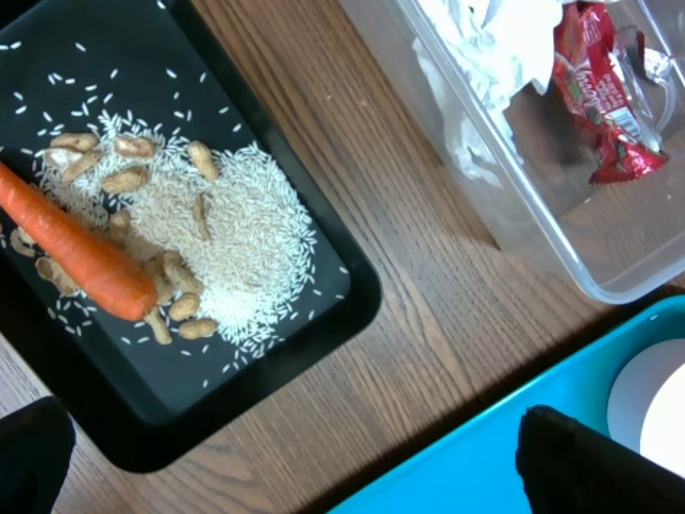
| greater camera distance (the point at (25, 329), the point at (648, 181)) | the point at (648, 181) |
| the point at (244, 293) distance to camera | 11.5 inches |
| the point at (297, 298) range from camera | 11.8 inches |
| the point at (326, 312) observed depth | 12.0 inches |
| the point at (39, 49) distance from viewpoint | 10.1 inches |
| viewer distance to the point at (86, 271) | 9.8 inches |
| the point at (297, 298) to the point at (244, 293) dist | 1.3 inches |
